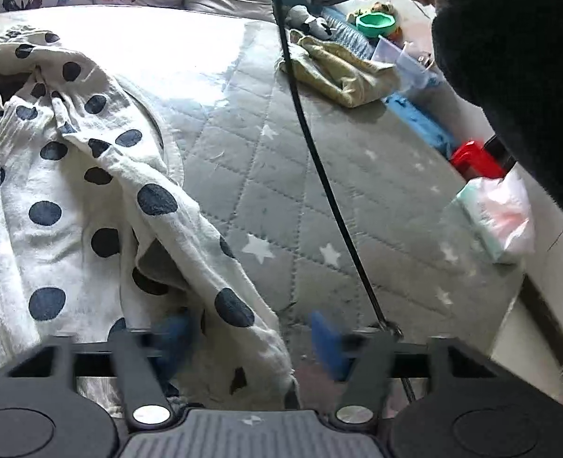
whats closer to the camera the surface at <258, 28> or the yellowish garment near <341, 74> Answer: the yellowish garment near <341, 74>
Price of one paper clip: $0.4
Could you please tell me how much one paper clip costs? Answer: $0.4
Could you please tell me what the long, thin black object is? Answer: It looks like a thin black cable or cord.
How do the surface at <94, 238> and the surface at <432, 173> compare, which is closer to the camera? Answer: the surface at <94, 238>
Quick one: the surface at <416, 160> nearer the lens than the grey star-quilted mattress near <299, 191>? Answer yes or no. Answer: no
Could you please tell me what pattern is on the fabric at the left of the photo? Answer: It has dark polka dots on a white background.
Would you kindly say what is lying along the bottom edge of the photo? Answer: It is a dark gripper with blurry fingers, seen close to the camera.
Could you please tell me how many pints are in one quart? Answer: Two pints
